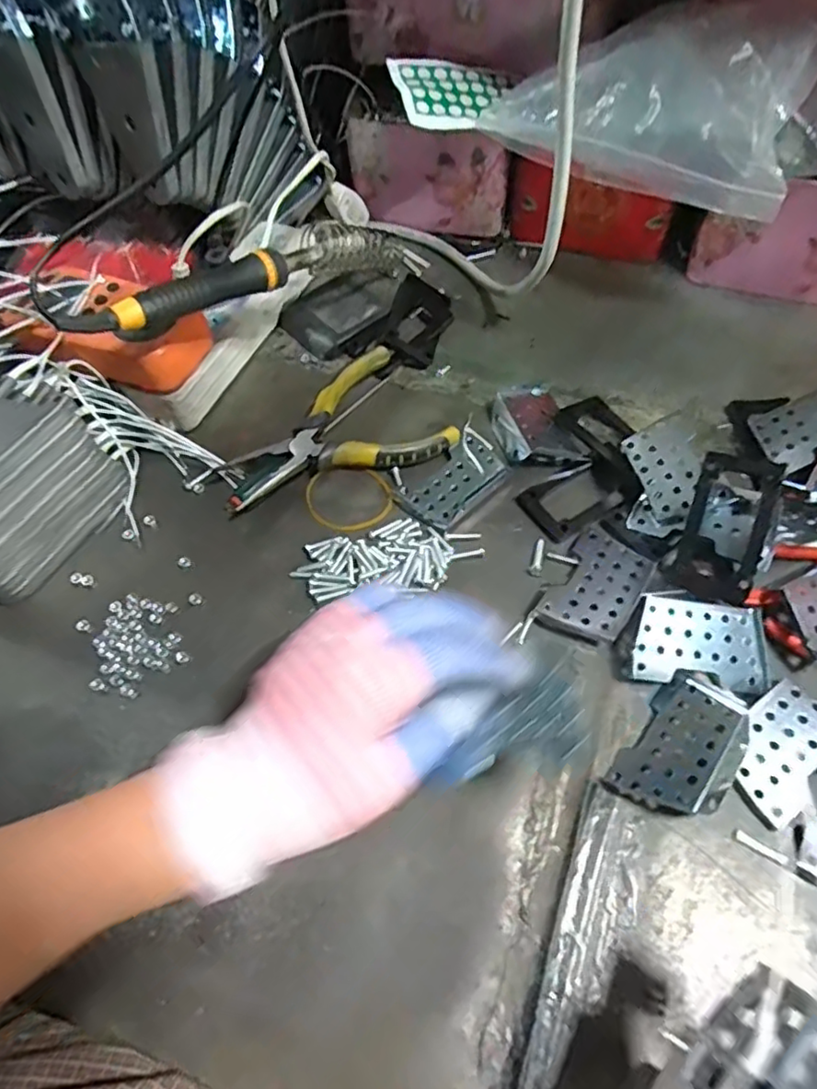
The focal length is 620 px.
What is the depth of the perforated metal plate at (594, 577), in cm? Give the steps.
Edge pixels: (623, 543), (569, 633)
True size: about 6.1 cm
Size in the image = sqrt((623 - 569)^2 + (633 - 543)^2) = 105 px
Depth = focal length * true size / size in the image = 620 * 6.1 / 105 = 36.0 cm
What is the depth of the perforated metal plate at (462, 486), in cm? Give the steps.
Edge pixels: (490, 443), (421, 518)
True size: about 6.6 cm
Size in the image = sqrt((490 - 421)^2 + (518 - 443)^2) = 102 px
Depth = focal length * true size / size in the image = 620 * 6.6 / 102 = 40.1 cm
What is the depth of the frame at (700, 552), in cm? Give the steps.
Edge pixels: (756, 458), (697, 599)
True size: about 8.5 cm
Size in the image = sqrt((756 - 697)^2 + (599 - 458)^2) = 153 px
Depth = focal length * true size / size in the image = 620 * 8.5 / 153 = 34.4 cm
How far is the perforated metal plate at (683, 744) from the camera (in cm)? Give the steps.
Edge pixels: (722, 689), (648, 810)
True size: about 7.0 cm
Size in the image = sqrt((722 - 648)^2 + (810 - 689)^2) = 142 px
Depth = focal length * true size / size in the image = 620 * 7.0 / 142 = 30.6 cm
